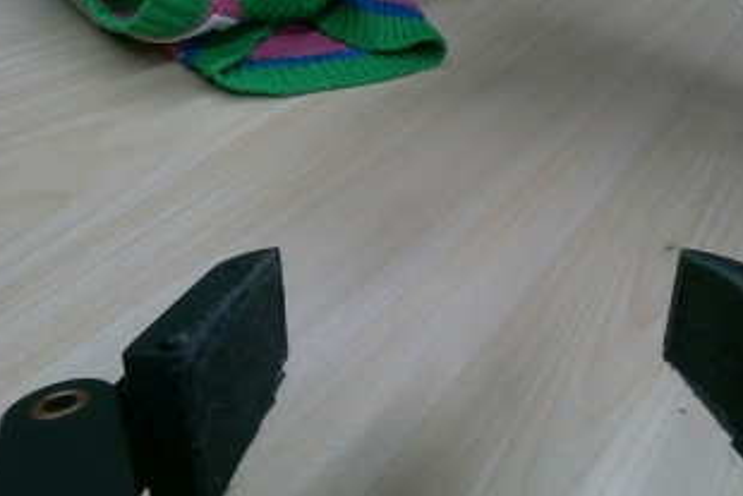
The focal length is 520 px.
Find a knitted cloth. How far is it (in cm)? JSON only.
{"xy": [284, 25], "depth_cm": 23.4}
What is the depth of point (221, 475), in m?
0.071
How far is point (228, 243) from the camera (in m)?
0.166
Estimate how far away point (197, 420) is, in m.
0.064
